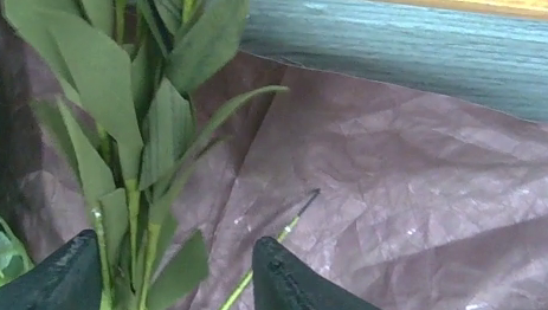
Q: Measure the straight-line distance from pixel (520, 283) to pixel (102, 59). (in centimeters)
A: Straight line: 15.4 cm.
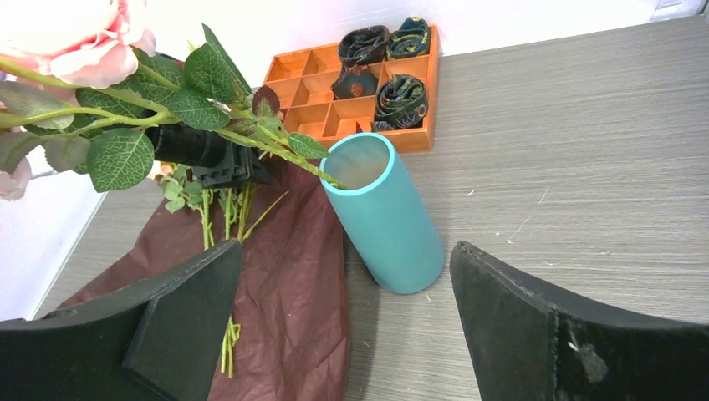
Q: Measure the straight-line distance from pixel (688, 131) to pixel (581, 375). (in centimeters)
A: Straight line: 55.9 cm.
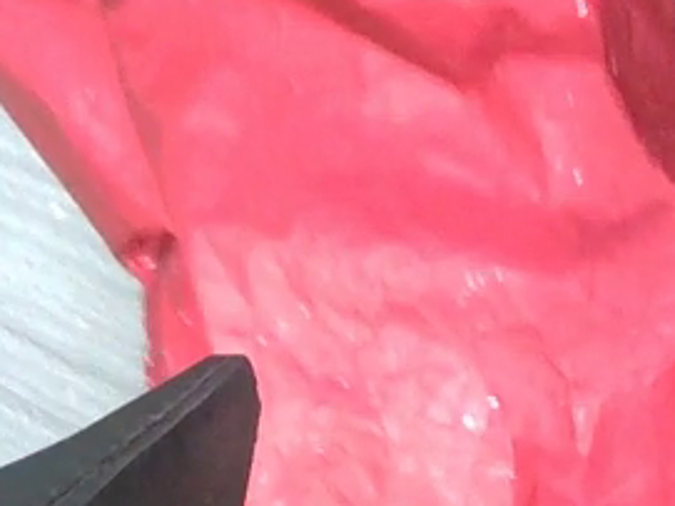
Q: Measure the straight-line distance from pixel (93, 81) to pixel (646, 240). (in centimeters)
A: Straight line: 19.4 cm.
